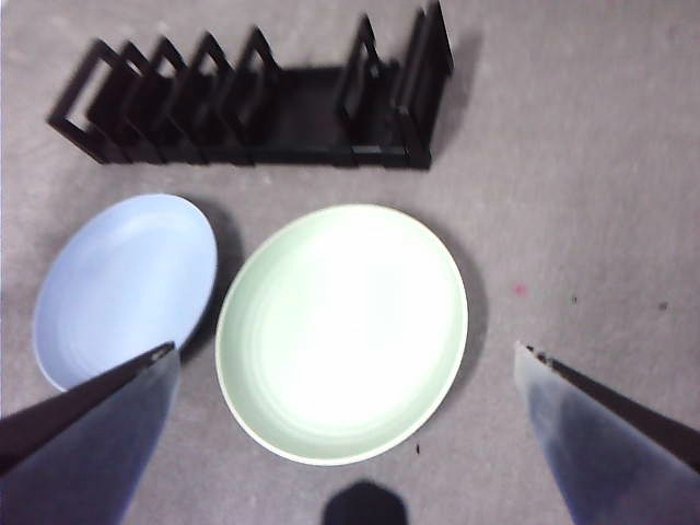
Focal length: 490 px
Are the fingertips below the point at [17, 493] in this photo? No.
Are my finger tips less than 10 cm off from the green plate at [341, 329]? No.
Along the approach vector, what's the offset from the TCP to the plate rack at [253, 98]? 42.1 cm.
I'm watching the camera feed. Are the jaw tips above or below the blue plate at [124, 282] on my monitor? Below.
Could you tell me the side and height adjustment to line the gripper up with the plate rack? 10.8 cm left; 4.4 cm up.
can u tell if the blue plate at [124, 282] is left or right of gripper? Left.
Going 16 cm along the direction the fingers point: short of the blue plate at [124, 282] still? Yes.
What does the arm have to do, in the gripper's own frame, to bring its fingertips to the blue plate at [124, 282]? 22.9 cm left; 12.4 cm down; 33.1 cm forward.
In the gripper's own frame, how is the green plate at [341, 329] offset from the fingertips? 1.3 cm left; 11.9 cm down; 22.7 cm forward.
